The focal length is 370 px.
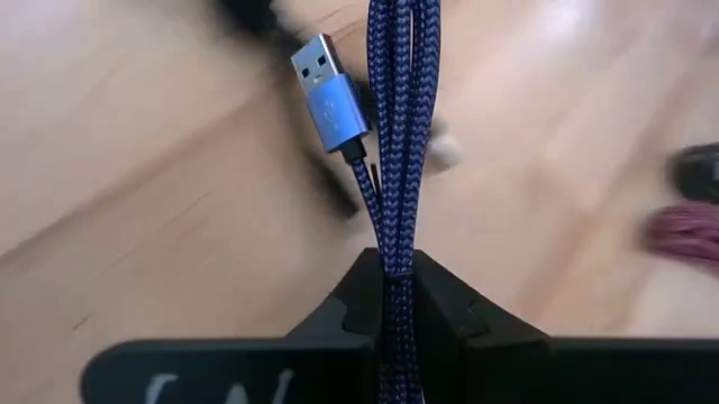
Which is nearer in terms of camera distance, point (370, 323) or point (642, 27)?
point (370, 323)

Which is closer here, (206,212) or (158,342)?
(158,342)

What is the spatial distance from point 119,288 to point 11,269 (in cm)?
2.4

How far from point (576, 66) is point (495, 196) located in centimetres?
10.4

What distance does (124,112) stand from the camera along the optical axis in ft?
0.34

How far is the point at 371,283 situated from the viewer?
0.265 feet

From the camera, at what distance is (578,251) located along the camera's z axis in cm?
17.5

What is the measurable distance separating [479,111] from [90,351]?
0.534 feet

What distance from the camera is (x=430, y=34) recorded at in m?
0.09

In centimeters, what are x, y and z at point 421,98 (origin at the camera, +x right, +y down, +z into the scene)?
(1.4, -2.6, 8.7)

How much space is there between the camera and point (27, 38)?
9.8 cm

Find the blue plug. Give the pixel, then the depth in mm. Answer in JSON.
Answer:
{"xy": [331, 94], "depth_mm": 97}

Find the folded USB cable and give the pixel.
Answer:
(400, 134)

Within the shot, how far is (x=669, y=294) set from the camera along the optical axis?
0.20 metres

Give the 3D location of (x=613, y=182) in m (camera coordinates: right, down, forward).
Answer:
(0.137, -0.013, 0.197)

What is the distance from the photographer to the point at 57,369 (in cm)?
9.0

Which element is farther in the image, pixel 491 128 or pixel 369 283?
pixel 491 128

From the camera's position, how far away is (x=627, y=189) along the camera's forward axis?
0.20m
